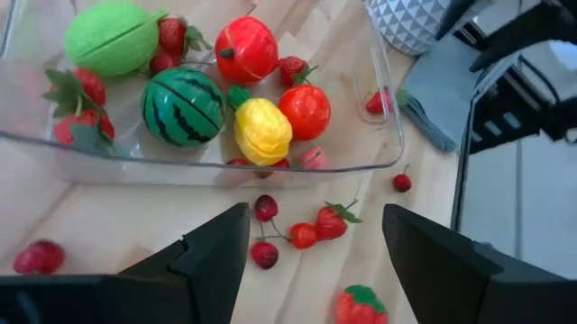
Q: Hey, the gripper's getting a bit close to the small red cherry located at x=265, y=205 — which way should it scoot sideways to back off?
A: right
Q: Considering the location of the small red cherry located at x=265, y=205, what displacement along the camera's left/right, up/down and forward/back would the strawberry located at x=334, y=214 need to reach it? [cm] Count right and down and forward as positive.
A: [-6.3, -1.1, -1.9]
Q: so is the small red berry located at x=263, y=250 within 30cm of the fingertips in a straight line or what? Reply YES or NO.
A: YES
